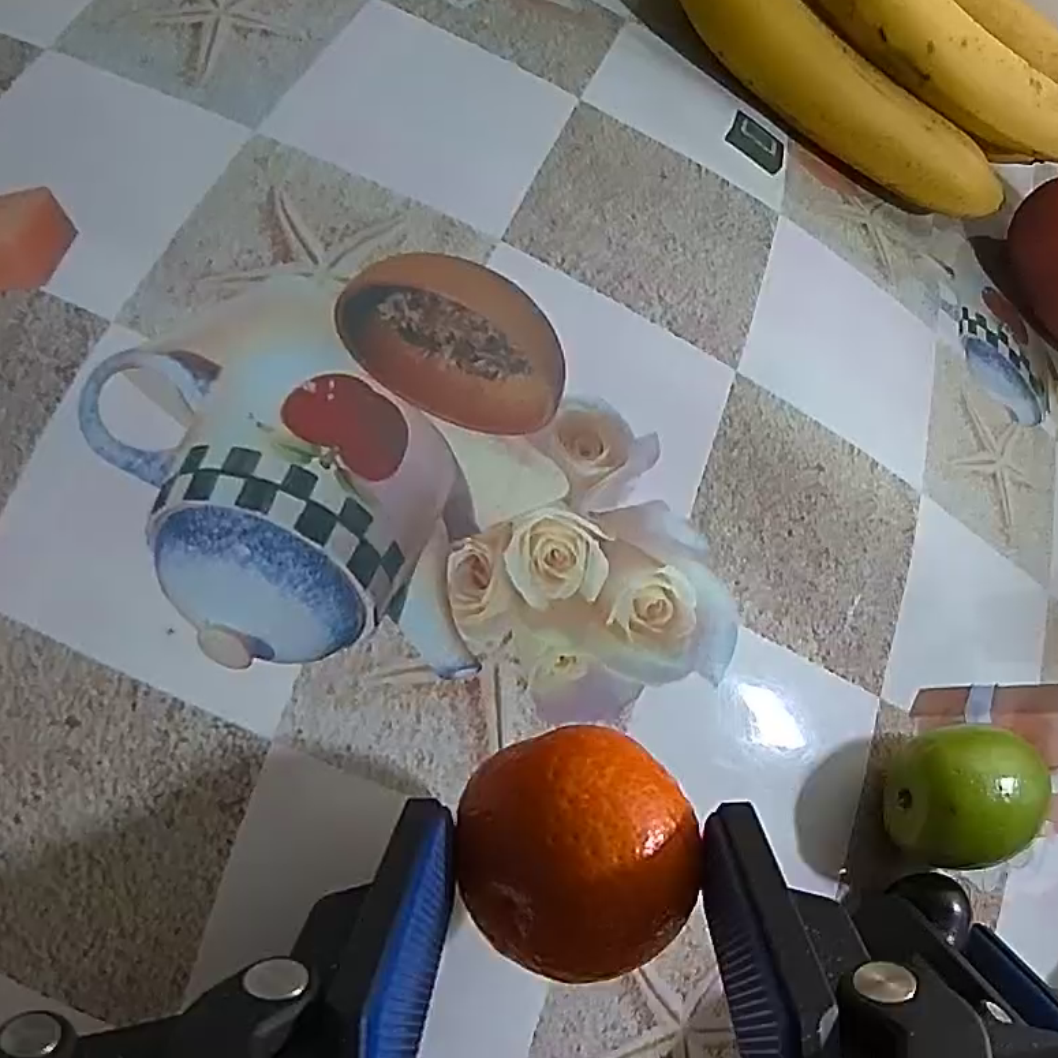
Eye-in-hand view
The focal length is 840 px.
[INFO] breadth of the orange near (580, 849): 35 millimetres
